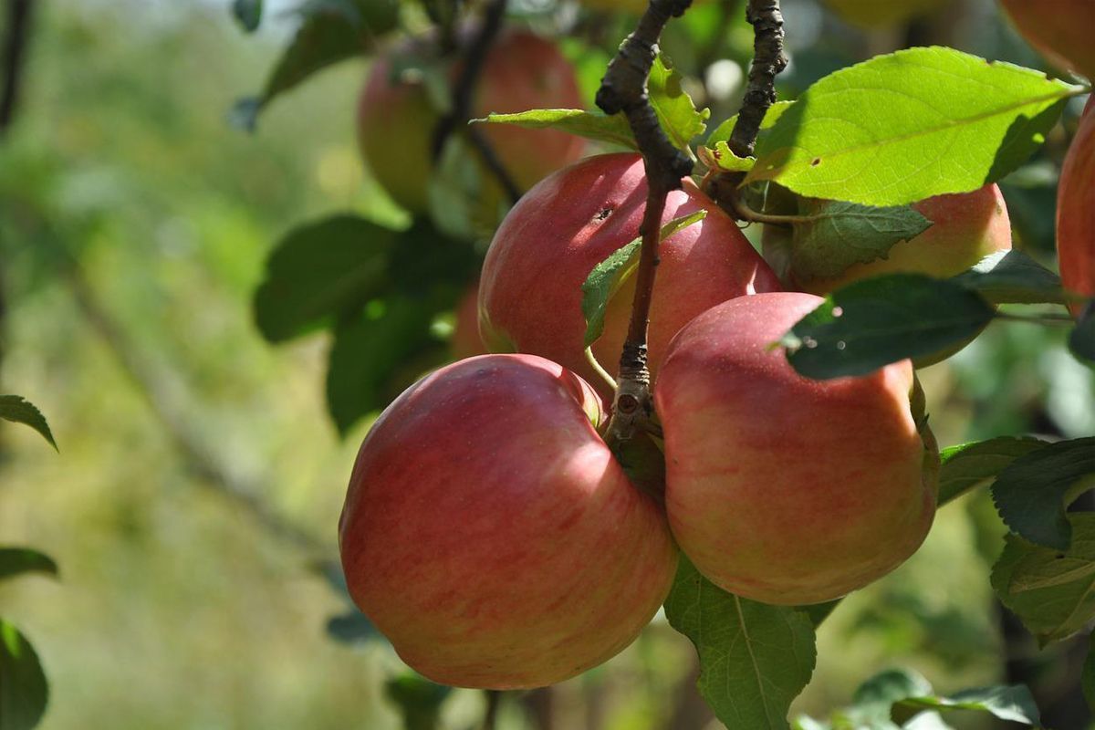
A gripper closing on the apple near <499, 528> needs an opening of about 7.3 centimetres.
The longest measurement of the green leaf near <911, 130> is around 7.7 centimetres.
